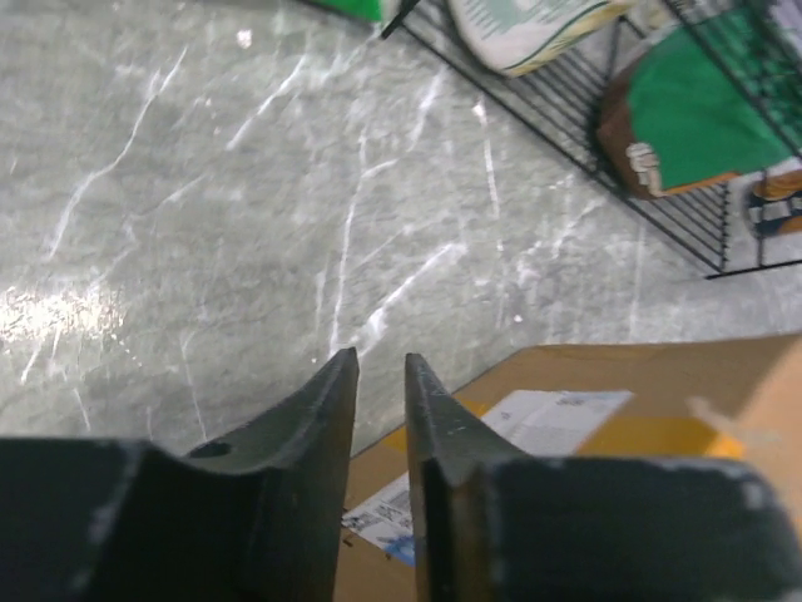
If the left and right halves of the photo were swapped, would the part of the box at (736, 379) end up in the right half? No.
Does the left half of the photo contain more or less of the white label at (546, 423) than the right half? Less.
